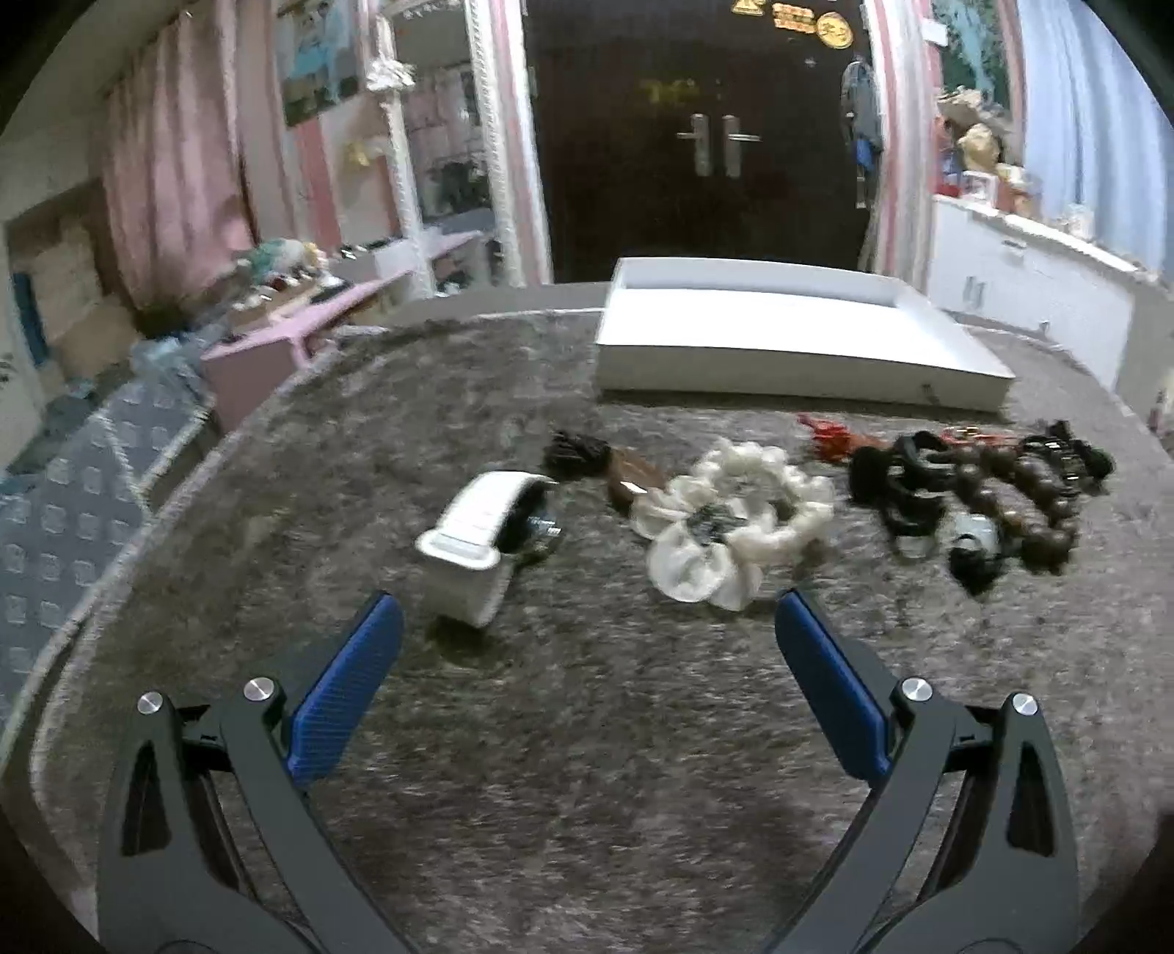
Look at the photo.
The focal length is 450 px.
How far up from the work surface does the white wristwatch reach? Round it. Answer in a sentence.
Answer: I'd say 0.04 m.
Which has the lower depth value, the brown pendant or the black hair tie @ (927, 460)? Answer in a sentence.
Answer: Pretty sure it's the black hair tie.
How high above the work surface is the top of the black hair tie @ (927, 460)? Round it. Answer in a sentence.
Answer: It reaches 0.04 m.
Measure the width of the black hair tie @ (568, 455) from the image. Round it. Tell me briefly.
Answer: Maybe 0.02 m.
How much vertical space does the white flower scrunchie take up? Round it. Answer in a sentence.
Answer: Its top is 0.03 m up.
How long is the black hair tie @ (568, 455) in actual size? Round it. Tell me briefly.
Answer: Roughly 0.03 m.
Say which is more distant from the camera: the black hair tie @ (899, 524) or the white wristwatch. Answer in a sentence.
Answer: The black hair tie, it's more distant.
